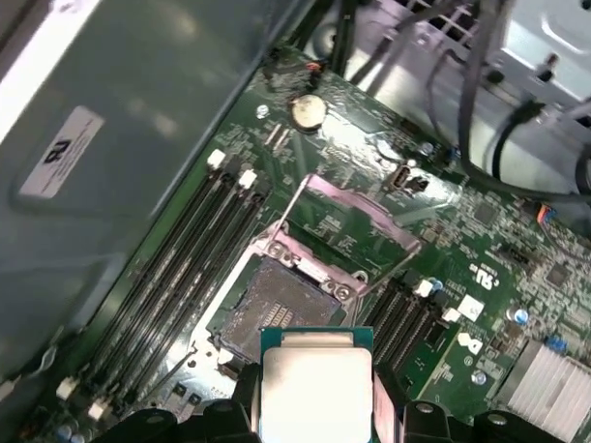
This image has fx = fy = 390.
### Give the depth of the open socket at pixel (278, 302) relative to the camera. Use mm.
222 millimeters

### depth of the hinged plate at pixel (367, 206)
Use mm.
230 millimeters

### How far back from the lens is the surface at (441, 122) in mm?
248 millimeters

